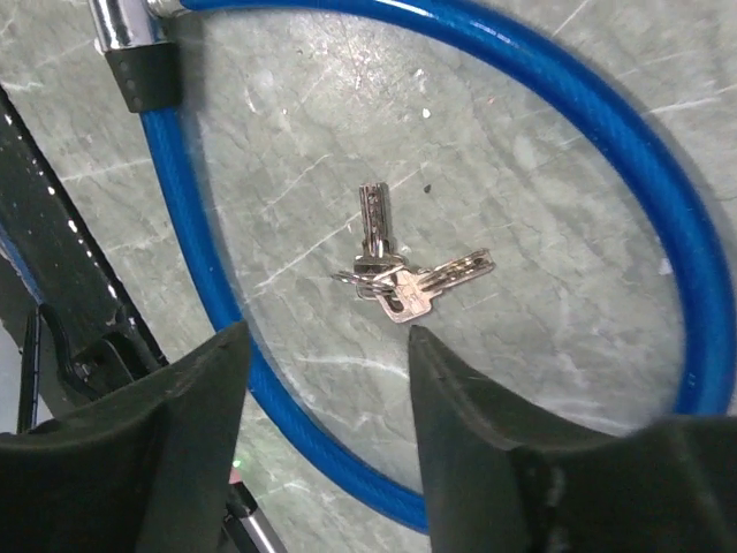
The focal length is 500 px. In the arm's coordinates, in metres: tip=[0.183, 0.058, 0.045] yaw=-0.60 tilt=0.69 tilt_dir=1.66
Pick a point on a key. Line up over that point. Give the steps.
Key: at (378, 259)
Where the gripper would land: (375, 296)
Error right in the image ≈ 0.000 m
Error up in the image ≈ 0.014 m
Image right, in the arm's axes = (cos(yaw), sin(yaw)) = (cos(-0.60), sin(-0.60)) = (0.825, -0.565)
Image up, in the arm's axes = (-sin(yaw), cos(yaw)) = (0.565, 0.825)
Move = error right × image right + error up × image up = 0.000 × (0.825, -0.565) + 0.014 × (0.565, 0.825) = (0.008, 0.012) m
Goal = tip + move = (0.183, 0.058) + (0.008, 0.012) = (0.191, 0.070) m
Distance to move = √(0.008² + 0.012²) = 0.014 m
Lined up already (within 0.02 m)? 0.014 < 0.02, so yes
